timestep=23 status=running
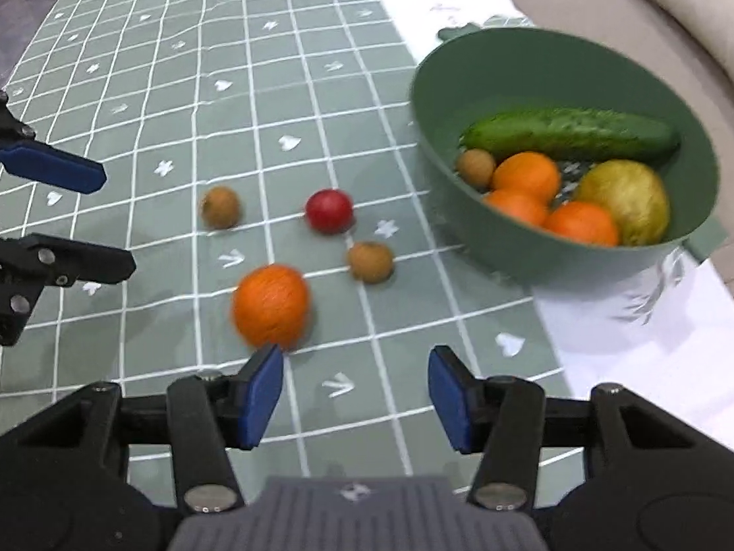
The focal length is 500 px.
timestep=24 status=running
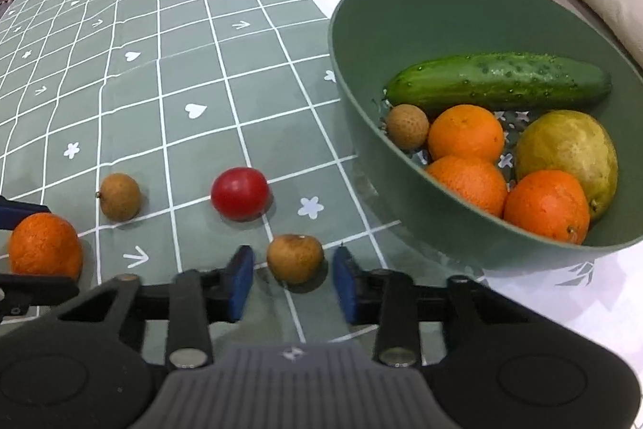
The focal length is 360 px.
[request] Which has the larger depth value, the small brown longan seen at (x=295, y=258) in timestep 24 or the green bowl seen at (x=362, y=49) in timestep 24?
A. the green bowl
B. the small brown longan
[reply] A. the green bowl
